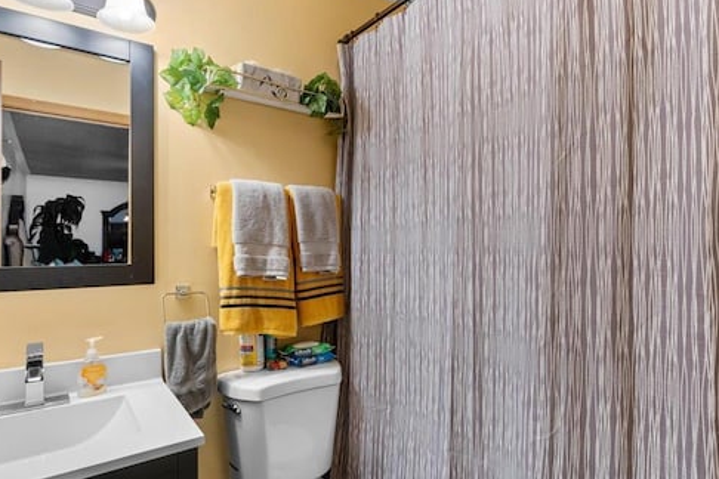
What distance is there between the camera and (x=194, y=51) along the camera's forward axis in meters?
1.34

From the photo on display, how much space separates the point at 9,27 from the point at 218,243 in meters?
0.84

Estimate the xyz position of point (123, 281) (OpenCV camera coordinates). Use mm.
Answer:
(-767, 137, 1252)

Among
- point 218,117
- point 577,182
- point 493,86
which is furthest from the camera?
point 218,117

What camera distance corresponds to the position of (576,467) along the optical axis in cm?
98

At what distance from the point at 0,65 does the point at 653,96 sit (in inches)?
64.6

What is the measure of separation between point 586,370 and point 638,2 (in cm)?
81

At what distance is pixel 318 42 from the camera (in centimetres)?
175

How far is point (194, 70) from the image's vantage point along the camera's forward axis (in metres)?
1.31

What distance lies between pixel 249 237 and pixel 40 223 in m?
0.61

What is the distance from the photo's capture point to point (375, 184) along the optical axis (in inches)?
62.2

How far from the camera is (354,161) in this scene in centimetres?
169

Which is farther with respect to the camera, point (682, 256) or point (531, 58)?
point (531, 58)

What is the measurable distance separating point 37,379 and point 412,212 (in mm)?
1234

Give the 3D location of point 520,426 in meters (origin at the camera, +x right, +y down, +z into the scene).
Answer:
(0.42, 0.50, 1.08)

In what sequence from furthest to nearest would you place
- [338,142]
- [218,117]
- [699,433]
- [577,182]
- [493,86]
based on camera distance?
[338,142], [218,117], [493,86], [577,182], [699,433]

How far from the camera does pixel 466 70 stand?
1241 mm

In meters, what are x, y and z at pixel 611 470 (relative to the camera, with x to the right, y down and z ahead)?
(0.56, 0.52, 0.91)

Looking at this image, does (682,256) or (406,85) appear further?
(406,85)

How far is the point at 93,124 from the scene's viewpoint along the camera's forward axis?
1.23m

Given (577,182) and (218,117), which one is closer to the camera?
(577,182)

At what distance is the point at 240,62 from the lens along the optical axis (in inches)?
58.8

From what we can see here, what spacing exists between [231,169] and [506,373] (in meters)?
1.15
